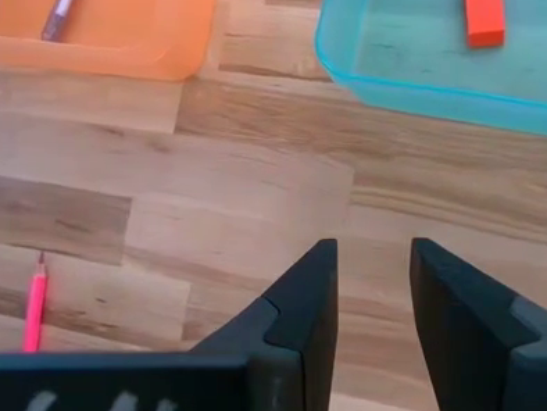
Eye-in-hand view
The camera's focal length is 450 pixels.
**Turning the picture 90 degrees anticlockwise into portrait, which half would hold the green bin near 536,32, the top or bottom? Format: JSON**
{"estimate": "top"}

**If the next step is backing off from the red-orange eraser near 482,2, which way, right or left in the camera image, should the gripper head? Format: JSON**
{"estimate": "left"}

**Which half of the picture would contain the part of the green bin near 536,32, right or left, after a flip that keeps the top and bottom edges where they are? Format: JSON**
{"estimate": "left"}

